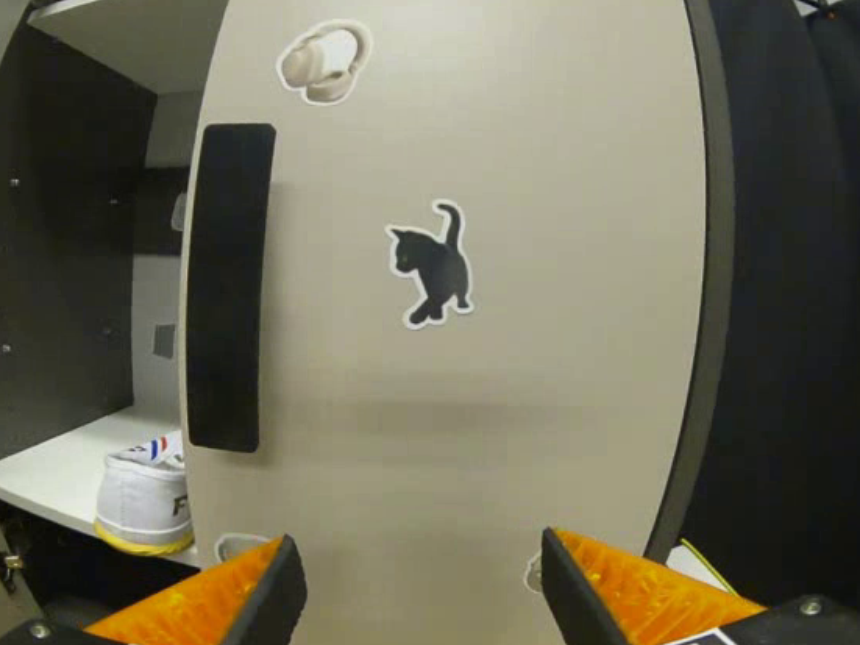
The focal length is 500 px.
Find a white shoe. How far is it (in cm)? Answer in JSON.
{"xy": [139, 502], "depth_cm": 25.0}
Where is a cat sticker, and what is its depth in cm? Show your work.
Pixel: (431, 260)
Edges: (390, 270), (466, 260)
Size in the image = √((466 - 390)² + (270 - 260)²) = 77 px
Physical size ≈ 3.4 cm
Depth = focal length · physical size / size in the image = 500 · 3.4 / 77 = 22.1 cm
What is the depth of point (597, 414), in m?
0.221
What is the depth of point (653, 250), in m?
0.216
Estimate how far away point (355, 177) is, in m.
0.212
